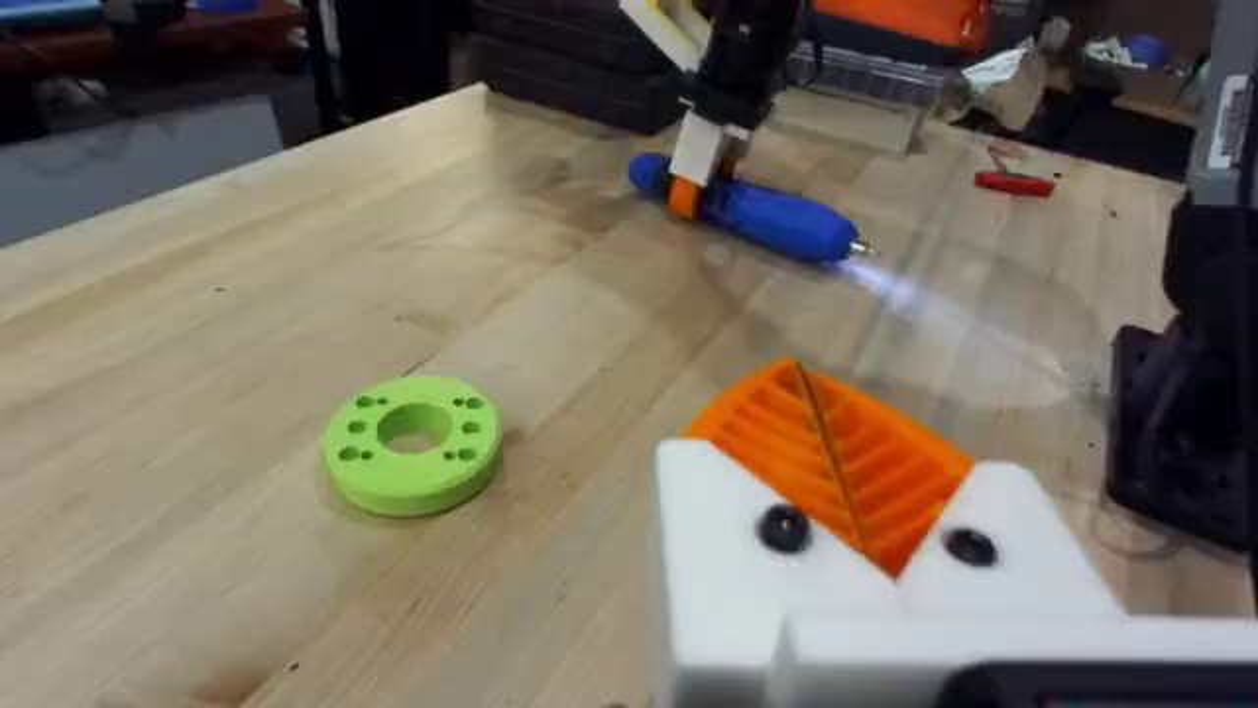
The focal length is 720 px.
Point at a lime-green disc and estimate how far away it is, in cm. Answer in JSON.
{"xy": [400, 482], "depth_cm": 34.3}
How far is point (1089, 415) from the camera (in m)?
0.460
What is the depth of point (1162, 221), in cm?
71.1
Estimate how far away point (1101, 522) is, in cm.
38.8
